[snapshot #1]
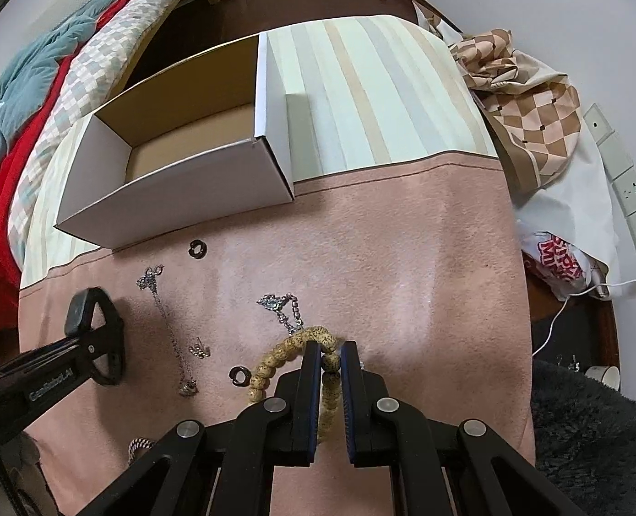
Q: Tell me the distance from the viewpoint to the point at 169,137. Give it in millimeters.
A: I'd say 229 millimeters.
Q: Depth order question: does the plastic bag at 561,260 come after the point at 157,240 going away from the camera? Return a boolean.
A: true
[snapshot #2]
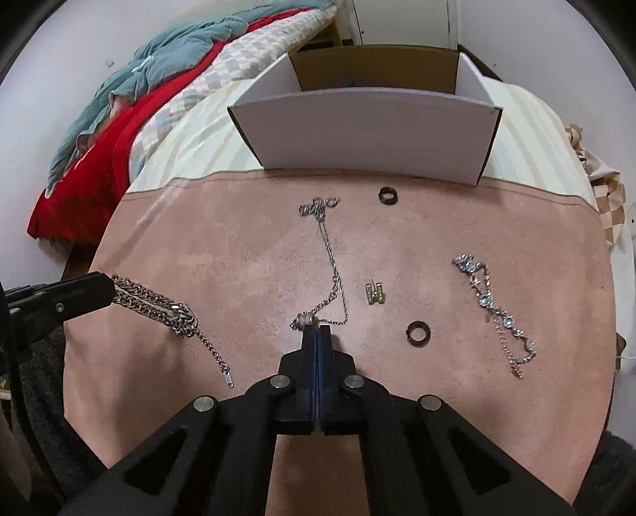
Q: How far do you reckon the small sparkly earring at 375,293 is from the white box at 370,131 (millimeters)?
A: The distance is about 101 millimeters.
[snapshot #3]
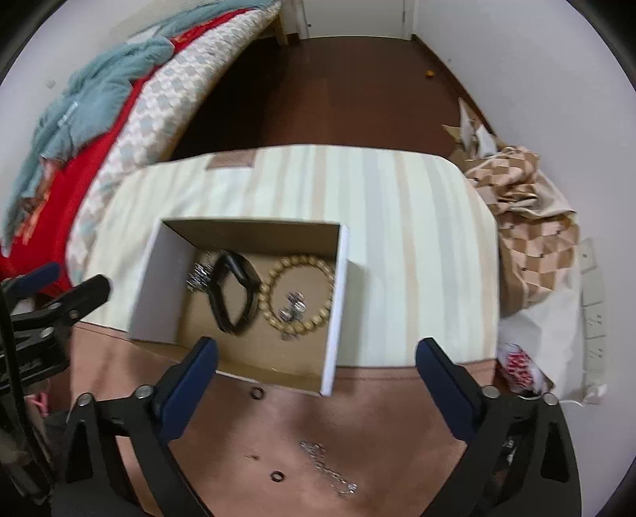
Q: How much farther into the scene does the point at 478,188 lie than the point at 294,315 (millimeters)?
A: 223 millimeters farther.
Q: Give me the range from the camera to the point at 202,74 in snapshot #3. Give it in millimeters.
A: About 469 millimeters from the camera.
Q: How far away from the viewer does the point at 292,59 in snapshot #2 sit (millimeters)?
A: Depth: 182 millimeters.
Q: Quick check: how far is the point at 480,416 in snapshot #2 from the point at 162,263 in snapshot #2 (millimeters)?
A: roughly 253 millimeters
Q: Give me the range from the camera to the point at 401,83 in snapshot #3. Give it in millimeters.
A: Looks like 984 millimeters.
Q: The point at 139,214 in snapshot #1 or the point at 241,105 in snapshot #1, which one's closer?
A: The point at 139,214 in snapshot #1 is closer.
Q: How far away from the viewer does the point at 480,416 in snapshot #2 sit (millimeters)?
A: 90 millimeters or so.
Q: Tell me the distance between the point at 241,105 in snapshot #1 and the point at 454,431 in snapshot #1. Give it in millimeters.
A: About 270 millimeters.
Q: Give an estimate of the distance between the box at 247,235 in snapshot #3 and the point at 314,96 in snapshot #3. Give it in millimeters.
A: Somewhere around 1139 millimeters.
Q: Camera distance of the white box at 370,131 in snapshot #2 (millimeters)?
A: Maybe 135 millimeters.
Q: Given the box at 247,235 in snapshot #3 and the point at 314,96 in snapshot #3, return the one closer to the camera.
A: The box at 247,235 in snapshot #3 is nearer.
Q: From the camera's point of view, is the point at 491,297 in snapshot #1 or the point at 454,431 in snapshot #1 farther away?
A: I'd go with the point at 491,297 in snapshot #1.
